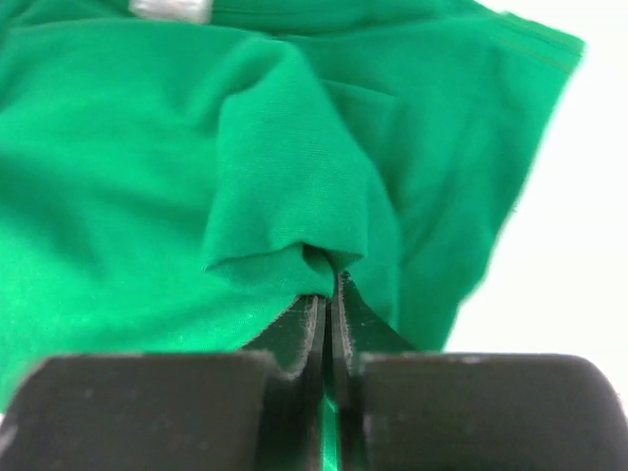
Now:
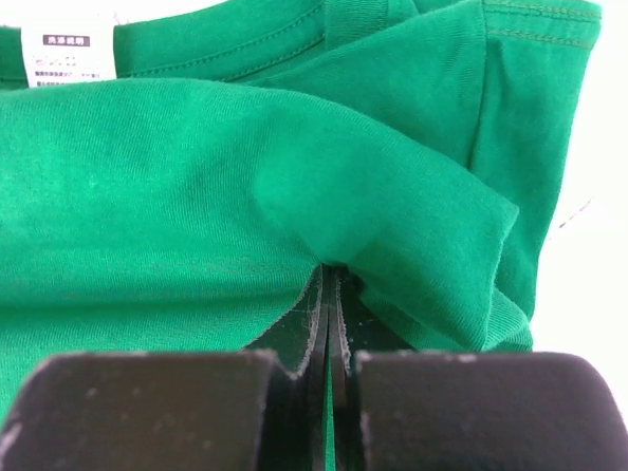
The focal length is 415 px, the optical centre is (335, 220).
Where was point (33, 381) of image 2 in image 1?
on the gripper
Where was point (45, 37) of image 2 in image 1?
out of view
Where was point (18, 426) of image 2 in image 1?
on the gripper
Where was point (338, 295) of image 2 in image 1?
on the gripper
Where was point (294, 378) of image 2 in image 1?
on the gripper
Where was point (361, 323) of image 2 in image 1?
on the gripper
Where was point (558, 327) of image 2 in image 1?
out of view
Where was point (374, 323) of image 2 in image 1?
on the gripper
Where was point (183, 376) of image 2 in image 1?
on the gripper
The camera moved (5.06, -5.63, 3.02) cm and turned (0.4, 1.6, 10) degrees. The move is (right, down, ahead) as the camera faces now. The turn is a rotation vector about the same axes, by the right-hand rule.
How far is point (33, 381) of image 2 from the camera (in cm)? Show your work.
Match in image 1: it moves with the camera, so can't triangulate
Depth ≈ 3.4 cm
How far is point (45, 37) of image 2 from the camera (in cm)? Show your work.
Match in image 1: out of view, so can't triangulate
Depth ≈ 13.2 cm
